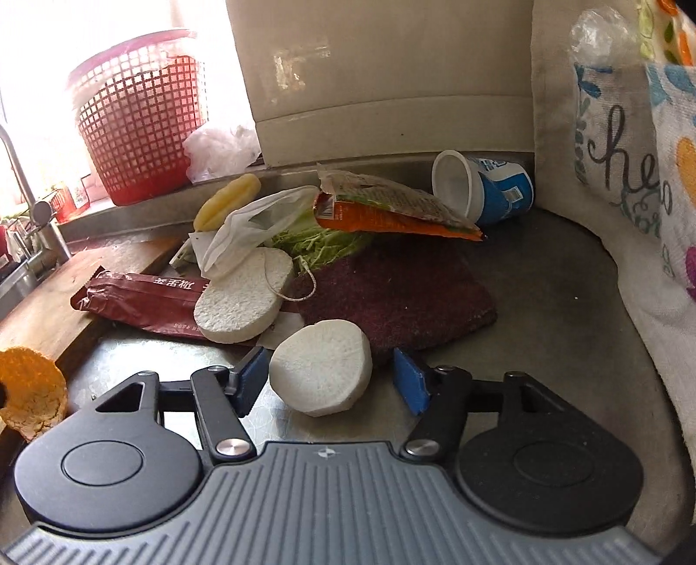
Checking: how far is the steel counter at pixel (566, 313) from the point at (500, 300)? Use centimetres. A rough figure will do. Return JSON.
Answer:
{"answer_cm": 5}
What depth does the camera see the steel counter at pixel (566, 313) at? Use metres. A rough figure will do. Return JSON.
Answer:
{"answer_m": 0.16}
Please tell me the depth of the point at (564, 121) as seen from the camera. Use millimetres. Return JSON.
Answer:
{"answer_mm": 179}
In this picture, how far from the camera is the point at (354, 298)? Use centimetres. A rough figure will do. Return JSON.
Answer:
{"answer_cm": 18}
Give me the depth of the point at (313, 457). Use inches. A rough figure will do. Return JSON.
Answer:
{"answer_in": 2}
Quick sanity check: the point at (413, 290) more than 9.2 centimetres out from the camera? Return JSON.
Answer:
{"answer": true}
